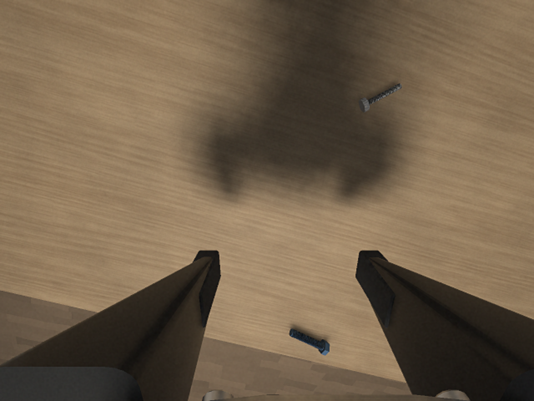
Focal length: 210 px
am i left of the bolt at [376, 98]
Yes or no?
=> Yes
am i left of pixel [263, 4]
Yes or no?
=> No
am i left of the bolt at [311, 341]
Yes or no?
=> Yes
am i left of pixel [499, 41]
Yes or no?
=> Yes
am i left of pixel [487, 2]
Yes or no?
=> Yes
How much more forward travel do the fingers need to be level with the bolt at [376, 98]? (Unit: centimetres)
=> Roughly 4.2 cm ahead of the tips.
